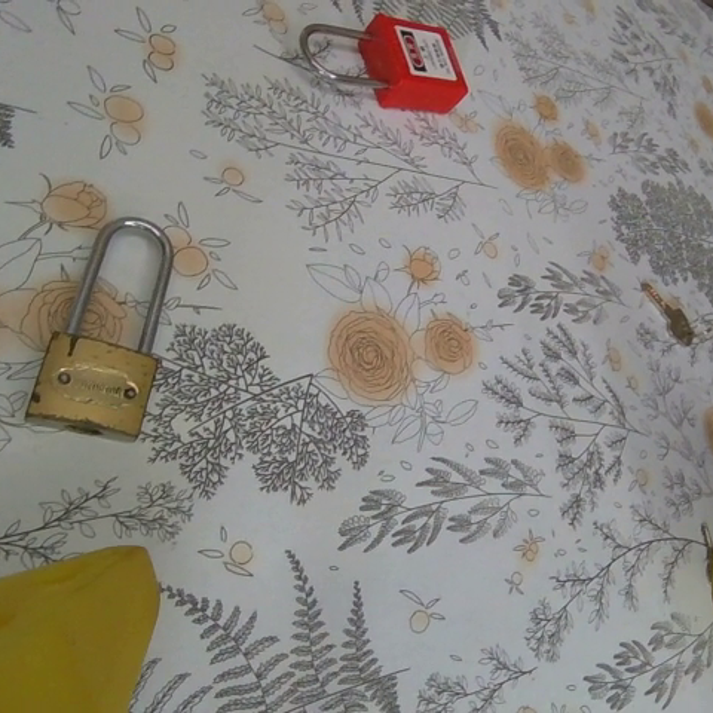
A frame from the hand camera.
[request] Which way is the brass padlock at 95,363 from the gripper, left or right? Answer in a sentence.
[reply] It's left for the brass padlock at 95,363.
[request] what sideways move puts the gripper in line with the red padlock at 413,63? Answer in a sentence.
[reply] That's 0.006 m to the left.
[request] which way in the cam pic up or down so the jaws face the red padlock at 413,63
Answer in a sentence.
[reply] That's a move up.
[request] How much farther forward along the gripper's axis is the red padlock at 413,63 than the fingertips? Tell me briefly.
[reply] Close to 0.241 m.
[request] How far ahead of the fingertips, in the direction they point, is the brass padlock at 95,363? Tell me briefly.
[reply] Approximately 0.081 m.
